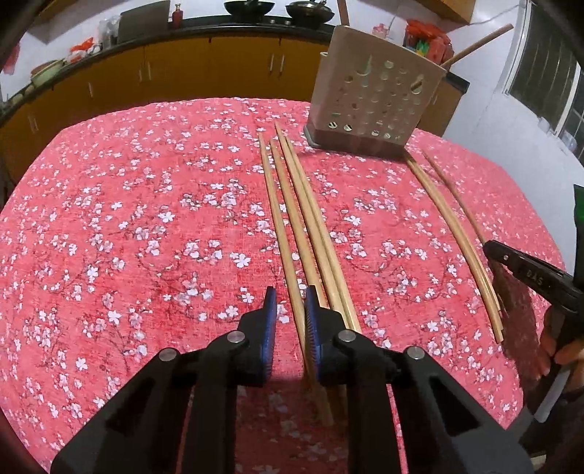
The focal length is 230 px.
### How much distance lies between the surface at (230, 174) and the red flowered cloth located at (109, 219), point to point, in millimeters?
Around 116 mm

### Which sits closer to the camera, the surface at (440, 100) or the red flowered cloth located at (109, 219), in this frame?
The red flowered cloth located at (109, 219)

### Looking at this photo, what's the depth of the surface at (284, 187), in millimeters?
Around 185 mm

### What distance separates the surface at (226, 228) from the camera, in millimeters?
Around 155 mm

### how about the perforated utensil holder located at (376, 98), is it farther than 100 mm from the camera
Yes

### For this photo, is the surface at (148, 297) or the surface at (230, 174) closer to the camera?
The surface at (148, 297)

